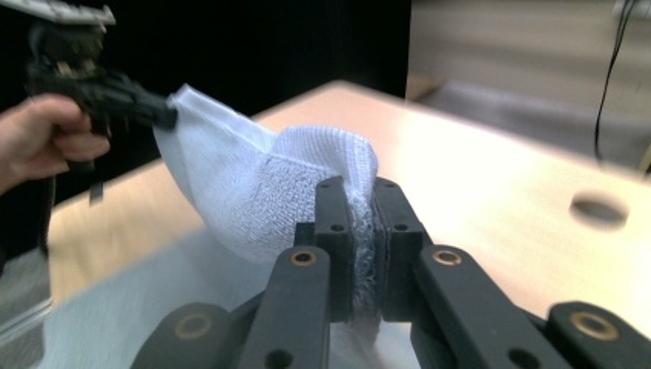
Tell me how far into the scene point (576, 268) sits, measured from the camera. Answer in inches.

Approx. 12.3 in.

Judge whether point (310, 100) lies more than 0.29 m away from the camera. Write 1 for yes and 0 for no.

1

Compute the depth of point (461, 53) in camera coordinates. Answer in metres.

Approx. 1.518 m.

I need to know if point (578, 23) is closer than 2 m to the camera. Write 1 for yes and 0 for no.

1

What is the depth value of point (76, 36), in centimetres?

Approx. 31.8 cm.

